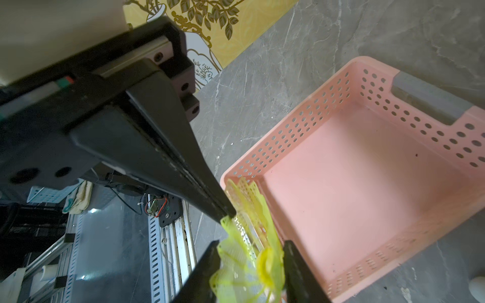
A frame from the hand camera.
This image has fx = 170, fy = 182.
Q: What lateral offset do the fingertips have to make up to be aligned with the pink perforated plastic storage box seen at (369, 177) in inches? A rough figure will do.
A: Right 7 inches
Q: offset fingertips→the grey handle, gripper frame, all three axes
Answer in inches. A rough figure will do.
A: Right 9 inches / up 2 inches / forward 6 inches
Q: Along the approach vector, what's the offset from the TCP to the pink perforated plastic storage box in inches? A rough figure will do.
A: About 6 inches
